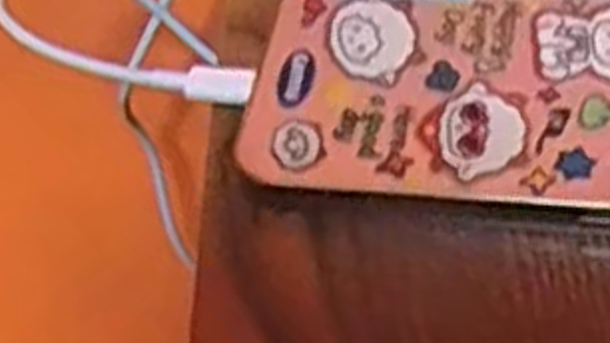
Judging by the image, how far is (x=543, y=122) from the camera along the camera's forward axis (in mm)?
305

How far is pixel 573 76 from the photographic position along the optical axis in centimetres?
31.4

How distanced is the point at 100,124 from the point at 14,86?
0.177 feet

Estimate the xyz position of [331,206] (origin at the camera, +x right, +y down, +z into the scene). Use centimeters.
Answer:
(0.6, 0.8, 30.3)

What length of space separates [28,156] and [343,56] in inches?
9.74

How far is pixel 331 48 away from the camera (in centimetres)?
32.6

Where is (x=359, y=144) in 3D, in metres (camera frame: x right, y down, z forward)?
(0.013, -0.006, 0.306)

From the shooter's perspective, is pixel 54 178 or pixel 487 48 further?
pixel 54 178

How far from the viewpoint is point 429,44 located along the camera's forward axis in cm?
32.4

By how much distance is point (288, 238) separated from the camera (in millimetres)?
302

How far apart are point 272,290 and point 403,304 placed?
29 mm

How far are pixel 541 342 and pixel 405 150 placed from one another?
54mm

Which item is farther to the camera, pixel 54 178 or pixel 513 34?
pixel 54 178

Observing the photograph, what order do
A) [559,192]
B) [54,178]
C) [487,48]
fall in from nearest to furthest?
[559,192]
[487,48]
[54,178]

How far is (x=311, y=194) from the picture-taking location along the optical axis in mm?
303

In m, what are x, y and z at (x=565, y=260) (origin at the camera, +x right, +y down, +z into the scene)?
(0.057, 0.020, 0.290)

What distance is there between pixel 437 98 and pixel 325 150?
0.030 meters

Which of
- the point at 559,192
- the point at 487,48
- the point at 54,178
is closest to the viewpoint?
the point at 559,192

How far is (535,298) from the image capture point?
11.26 inches

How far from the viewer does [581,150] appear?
0.981ft

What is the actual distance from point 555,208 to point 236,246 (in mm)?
72

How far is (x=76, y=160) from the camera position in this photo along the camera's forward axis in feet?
1.823
